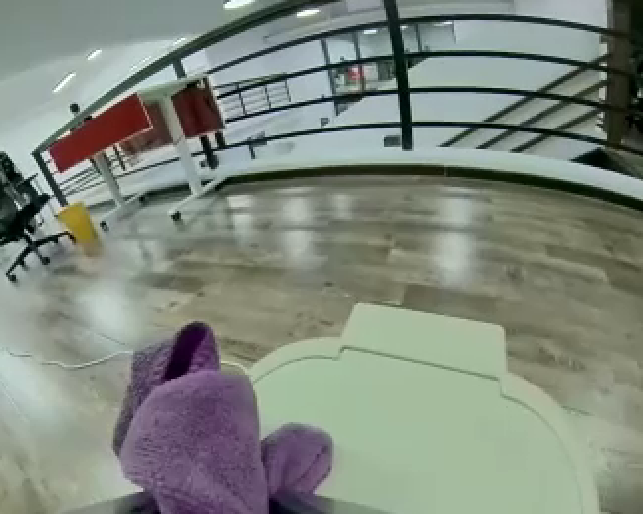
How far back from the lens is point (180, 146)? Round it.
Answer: 175 cm.
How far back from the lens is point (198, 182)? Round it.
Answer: 189 cm.
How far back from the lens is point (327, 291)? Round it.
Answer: 90 cm.
